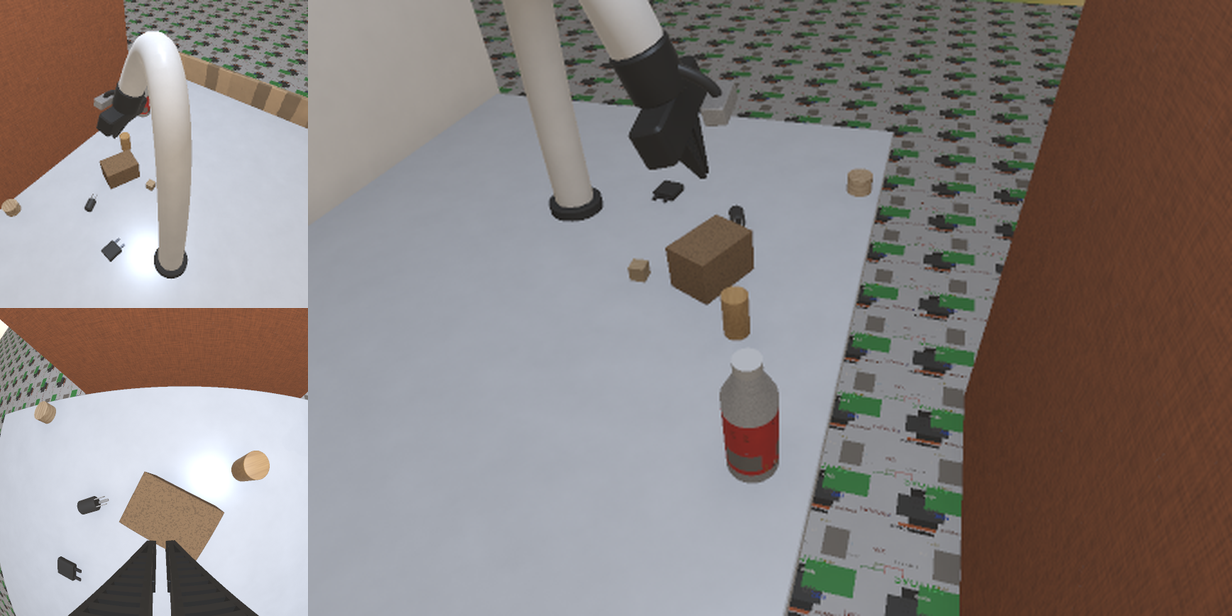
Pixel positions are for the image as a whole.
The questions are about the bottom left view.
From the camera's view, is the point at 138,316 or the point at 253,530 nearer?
the point at 253,530

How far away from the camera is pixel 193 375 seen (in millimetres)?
678

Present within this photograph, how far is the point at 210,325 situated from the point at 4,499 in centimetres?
79.0

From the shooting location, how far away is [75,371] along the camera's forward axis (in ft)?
2.172

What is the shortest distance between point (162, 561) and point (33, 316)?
2.442ft

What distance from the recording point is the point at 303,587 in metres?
0.184

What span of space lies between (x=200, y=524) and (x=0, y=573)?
9.188 ft

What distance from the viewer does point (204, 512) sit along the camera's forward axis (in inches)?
7.32

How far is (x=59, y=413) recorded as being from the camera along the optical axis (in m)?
0.341

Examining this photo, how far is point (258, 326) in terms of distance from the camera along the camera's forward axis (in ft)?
1.119

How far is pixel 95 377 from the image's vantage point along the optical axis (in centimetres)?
72.0

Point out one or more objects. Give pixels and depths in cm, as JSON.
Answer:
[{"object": "box", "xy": [170, 514], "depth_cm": 19.3}, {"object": "charger", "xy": [90, 504], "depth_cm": 26.6}, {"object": "cylinder", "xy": [250, 467], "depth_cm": 18.7}]

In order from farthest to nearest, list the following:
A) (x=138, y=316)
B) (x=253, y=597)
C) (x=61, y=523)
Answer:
(x=138, y=316) > (x=61, y=523) > (x=253, y=597)

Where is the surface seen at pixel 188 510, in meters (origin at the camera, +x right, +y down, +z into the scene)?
(0.039, 0.056, 0.190)

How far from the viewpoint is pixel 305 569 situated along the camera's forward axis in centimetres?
19.1

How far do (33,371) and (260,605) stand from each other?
8.367ft

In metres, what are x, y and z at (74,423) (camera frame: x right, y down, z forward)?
(-0.163, -0.080, 0.326)

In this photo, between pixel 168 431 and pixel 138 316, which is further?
pixel 138 316
